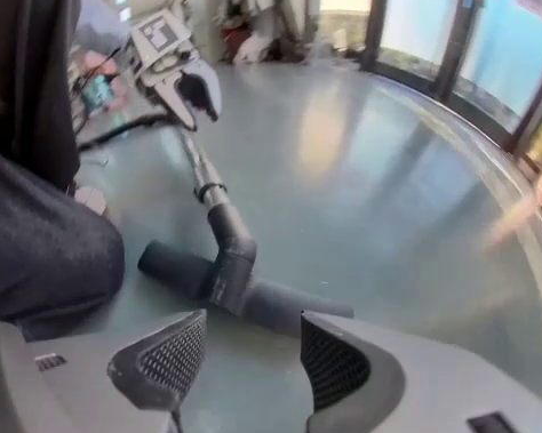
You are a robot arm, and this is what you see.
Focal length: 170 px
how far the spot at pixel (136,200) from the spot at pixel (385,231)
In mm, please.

455mm

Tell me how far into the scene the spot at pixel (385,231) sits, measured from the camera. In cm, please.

24.9cm

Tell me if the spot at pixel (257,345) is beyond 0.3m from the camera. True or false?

false

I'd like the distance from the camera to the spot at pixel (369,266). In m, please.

0.215m

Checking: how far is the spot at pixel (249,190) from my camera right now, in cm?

30.1cm

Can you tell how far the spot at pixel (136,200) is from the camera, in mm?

289mm

